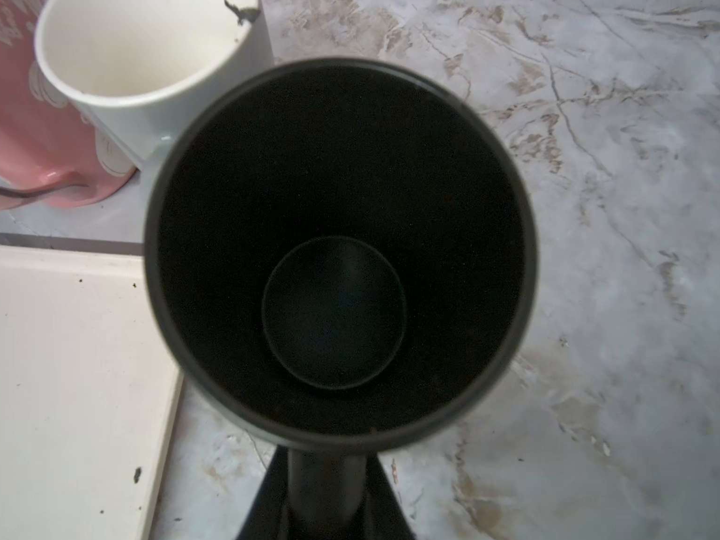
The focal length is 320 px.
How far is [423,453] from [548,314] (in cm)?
9.5

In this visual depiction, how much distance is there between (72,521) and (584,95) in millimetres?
371

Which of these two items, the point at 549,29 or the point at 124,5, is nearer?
the point at 124,5

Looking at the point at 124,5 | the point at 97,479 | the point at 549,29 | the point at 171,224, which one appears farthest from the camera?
the point at 549,29

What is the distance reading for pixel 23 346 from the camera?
15.8 cm

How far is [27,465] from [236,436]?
0.11 m

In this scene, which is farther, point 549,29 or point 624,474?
point 549,29

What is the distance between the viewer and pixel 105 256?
16.9 cm

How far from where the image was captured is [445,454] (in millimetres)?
158

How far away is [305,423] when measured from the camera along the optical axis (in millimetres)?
62

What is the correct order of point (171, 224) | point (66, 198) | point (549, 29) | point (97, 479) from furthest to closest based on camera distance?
1. point (549, 29)
2. point (66, 198)
3. point (97, 479)
4. point (171, 224)

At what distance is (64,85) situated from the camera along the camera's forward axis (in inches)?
3.54

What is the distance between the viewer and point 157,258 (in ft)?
0.19

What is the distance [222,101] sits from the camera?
70 millimetres

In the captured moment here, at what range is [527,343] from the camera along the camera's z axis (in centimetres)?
17.6

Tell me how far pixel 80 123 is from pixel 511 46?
0.930 ft

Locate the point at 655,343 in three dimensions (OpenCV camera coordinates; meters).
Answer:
(0.147, 0.035, 0.180)

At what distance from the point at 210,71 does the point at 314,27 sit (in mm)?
192

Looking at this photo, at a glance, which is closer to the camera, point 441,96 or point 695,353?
point 441,96

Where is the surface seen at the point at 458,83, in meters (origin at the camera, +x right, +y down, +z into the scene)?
(0.068, -0.123, 0.229)

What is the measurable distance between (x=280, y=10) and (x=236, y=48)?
7.95 inches

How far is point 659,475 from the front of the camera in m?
0.16

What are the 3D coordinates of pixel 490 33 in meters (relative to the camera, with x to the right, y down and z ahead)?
(0.095, -0.165, 0.245)
